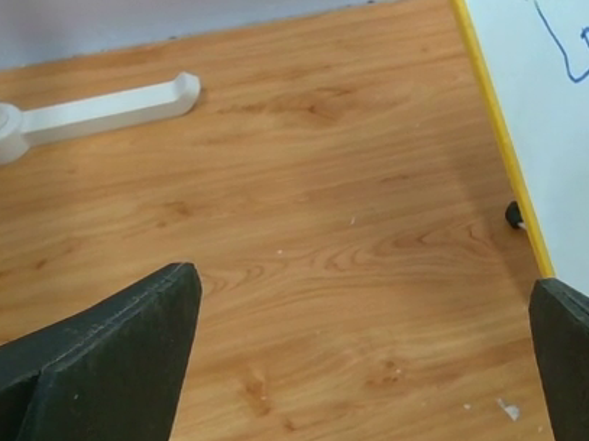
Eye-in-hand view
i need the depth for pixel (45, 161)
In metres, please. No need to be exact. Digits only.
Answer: 0.58
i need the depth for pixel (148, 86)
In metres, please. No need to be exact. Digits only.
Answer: 0.61
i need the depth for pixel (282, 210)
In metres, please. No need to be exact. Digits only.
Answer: 0.52
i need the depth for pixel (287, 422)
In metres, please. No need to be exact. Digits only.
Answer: 0.41
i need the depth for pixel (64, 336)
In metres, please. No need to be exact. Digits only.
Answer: 0.10
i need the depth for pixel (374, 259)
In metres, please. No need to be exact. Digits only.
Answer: 0.48
